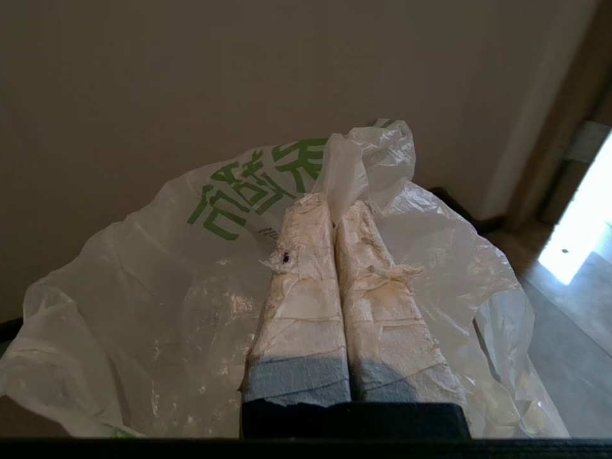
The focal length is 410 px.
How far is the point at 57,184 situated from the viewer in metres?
0.730

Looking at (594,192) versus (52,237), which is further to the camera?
(594,192)

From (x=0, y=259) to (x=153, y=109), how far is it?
0.422 metres

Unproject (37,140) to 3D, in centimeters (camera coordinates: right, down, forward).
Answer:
(-44.5, -14.7, 66.5)

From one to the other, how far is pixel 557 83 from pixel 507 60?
0.131 meters

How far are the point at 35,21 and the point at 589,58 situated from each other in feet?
3.477

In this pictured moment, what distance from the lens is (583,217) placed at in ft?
3.955

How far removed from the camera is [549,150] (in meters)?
1.049

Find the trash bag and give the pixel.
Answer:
(152, 287)

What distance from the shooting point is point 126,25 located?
0.616m

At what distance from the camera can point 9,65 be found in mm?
588

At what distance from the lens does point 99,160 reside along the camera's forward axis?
0.734m

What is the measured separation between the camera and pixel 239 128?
0.810 m

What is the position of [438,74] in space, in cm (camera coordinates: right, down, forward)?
(29.4, -34.6, 93.1)

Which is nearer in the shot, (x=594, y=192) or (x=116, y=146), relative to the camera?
(x=116, y=146)

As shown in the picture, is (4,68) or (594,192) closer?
(4,68)

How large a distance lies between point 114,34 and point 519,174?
991 millimetres

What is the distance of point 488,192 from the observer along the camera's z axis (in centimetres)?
109.9
